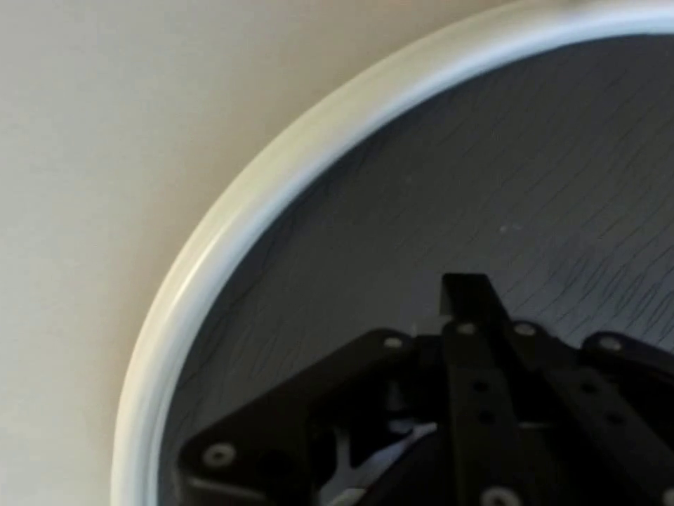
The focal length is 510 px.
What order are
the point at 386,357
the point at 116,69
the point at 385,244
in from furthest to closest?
the point at 385,244 > the point at 116,69 > the point at 386,357

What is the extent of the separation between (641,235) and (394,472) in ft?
0.611

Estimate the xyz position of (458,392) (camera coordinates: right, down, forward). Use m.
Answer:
(0.022, 0.026, 0.094)

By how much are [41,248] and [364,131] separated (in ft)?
0.428

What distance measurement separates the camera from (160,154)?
19.8 centimetres

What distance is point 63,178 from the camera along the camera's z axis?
19.6cm

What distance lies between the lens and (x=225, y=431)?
0.302 ft

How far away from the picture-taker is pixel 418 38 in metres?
0.195

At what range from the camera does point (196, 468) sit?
0.083 metres

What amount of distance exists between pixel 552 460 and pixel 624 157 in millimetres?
163

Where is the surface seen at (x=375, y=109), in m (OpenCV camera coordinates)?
(0.015, -0.053, 0.190)

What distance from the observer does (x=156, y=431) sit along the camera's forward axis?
21.1 cm

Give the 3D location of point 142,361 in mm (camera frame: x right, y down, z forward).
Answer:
(-73, 41, 199)

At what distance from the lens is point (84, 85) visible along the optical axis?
7.33 inches

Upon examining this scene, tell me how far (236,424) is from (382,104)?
0.134 m

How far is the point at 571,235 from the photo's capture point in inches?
8.48

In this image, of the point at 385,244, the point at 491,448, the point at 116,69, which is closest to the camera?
the point at 491,448

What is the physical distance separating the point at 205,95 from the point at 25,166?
0.069 metres

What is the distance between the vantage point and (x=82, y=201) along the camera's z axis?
0.657 feet

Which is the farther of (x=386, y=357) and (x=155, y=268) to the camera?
(x=155, y=268)

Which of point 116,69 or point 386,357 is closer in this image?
point 386,357
